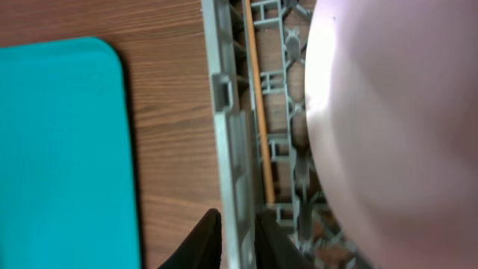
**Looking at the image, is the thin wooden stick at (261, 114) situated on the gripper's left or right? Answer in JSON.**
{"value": "right"}

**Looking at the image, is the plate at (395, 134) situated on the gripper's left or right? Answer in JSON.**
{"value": "right"}

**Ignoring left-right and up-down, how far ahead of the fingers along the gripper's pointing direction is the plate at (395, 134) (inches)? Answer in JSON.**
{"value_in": 5.0}

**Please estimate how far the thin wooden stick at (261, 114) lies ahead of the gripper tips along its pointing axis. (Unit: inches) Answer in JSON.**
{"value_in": 6.4}

